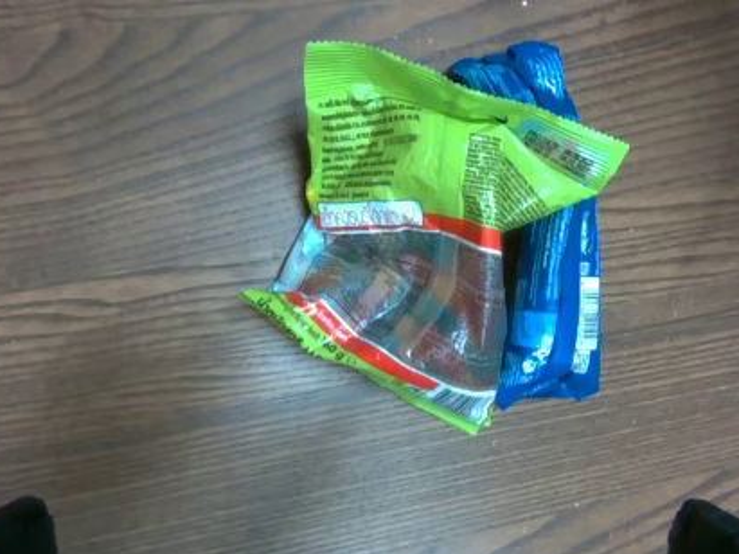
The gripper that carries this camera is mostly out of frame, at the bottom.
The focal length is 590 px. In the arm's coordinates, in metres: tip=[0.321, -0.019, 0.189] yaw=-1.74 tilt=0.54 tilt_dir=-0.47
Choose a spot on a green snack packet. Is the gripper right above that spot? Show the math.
Green snack packet: pixel (448, 162)
Spot straight below the gripper: (280, 414)
Error right in the image ≈ 0.064 m
Error up in the image ≈ 0.111 m
Image right, in the arm's axes = (cos(yaw), sin(yaw)) = (cos(-1.74), sin(-1.74)) = (-0.168, -0.986)
Image up, in the arm's axes = (-sin(yaw), cos(yaw)) = (0.986, -0.168)
Move = error right × image right + error up × image up = 0.064 × (-0.168, -0.986) + 0.111 × (0.986, -0.168) = (0.099, -0.082) m
Target = tip + move = (0.321, -0.019) + (0.099, -0.082) = (0.420, -0.101) m
Distance to move = √(0.099² + (-0.082)²) = 0.129 m
Lined up (within 0.02 m)? 0.129 ≥ 0.02, so no
